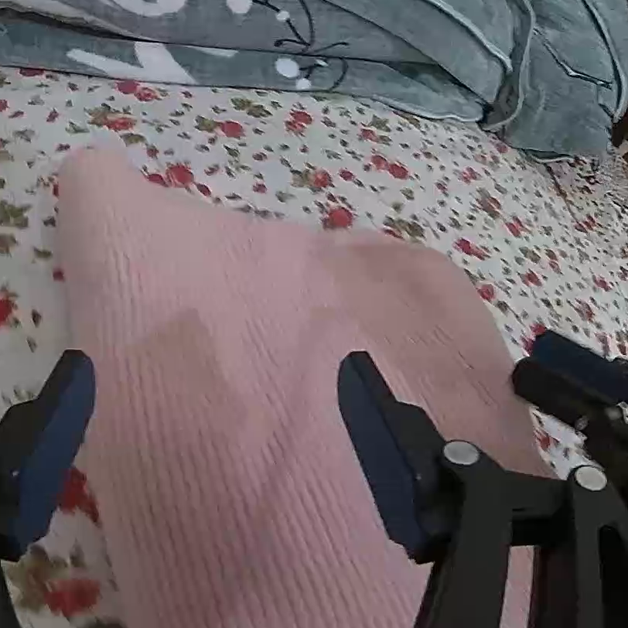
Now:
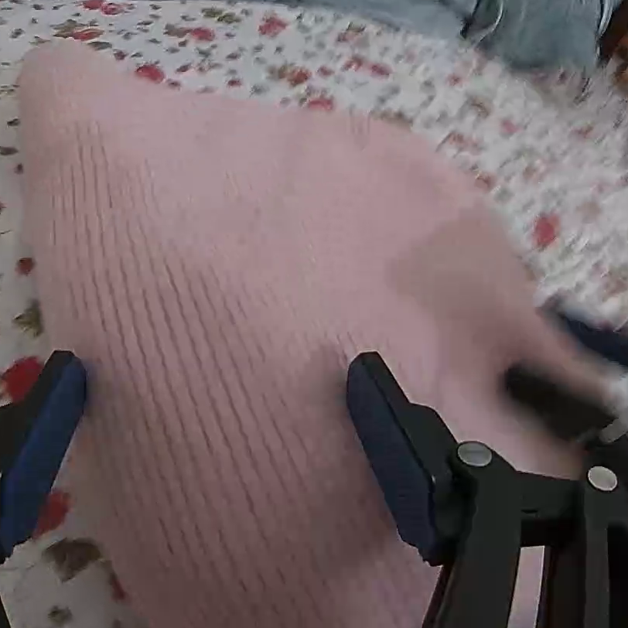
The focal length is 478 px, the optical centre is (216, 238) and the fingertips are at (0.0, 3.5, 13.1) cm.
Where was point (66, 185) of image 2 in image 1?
[104, 302]
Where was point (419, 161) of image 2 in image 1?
[425, 276]
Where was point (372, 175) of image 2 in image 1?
[381, 294]
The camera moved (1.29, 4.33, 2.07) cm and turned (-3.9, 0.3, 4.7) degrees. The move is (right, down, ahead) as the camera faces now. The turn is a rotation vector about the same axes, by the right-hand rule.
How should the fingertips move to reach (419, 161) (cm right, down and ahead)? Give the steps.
Same point in image 1: (425, 276)
Lens distortion: too large to triangulate
Depth by eye ≈ 22.4 cm
Right of the camera ≈ 10.3 cm
Down from the camera ≈ -3.9 cm
From the fingertips = (right, down, depth) - fingertips = (10.3, -3.9, 22.4) - (0.0, 3.5, 13.1) = (10.3, -7.4, 9.3) cm
Between the fingers? no
